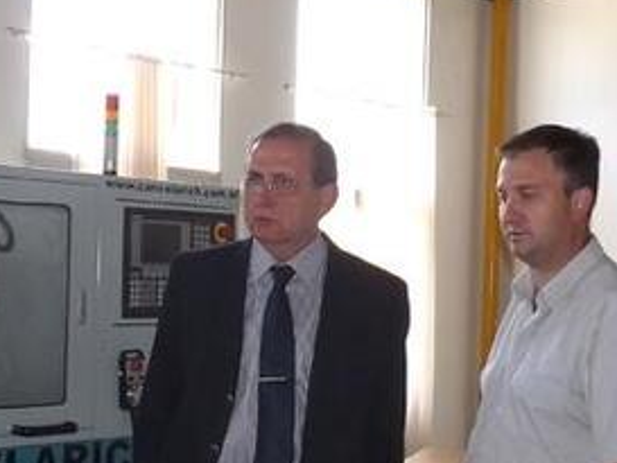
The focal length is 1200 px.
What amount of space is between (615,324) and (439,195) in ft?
11.3

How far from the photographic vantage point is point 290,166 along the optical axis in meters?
2.20

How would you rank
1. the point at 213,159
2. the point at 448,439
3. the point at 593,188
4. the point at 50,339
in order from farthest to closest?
the point at 448,439
the point at 213,159
the point at 50,339
the point at 593,188

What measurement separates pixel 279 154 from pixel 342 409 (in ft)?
1.58

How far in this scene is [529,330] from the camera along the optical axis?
211 cm

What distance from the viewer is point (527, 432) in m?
2.04

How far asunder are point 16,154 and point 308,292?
1.74 m

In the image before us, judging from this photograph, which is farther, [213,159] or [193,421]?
[213,159]

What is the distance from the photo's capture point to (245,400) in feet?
7.15

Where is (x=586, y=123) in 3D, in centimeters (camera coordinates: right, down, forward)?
(122, -48, 537)

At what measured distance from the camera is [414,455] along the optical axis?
462 centimetres

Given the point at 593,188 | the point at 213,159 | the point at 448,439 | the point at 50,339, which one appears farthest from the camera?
the point at 448,439

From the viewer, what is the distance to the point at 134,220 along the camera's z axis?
116 inches

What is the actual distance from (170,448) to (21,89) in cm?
188

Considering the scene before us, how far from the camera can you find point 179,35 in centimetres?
432

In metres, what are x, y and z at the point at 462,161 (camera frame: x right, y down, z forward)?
(0.70, -0.32, 5.49)

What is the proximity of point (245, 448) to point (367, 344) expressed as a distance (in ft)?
1.00

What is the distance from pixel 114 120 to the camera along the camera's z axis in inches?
129

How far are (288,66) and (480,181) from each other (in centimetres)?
135

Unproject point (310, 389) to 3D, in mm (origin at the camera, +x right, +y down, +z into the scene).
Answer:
(3, 291, 2188)

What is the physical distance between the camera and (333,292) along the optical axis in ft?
7.39

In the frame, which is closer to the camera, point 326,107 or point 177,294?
point 177,294
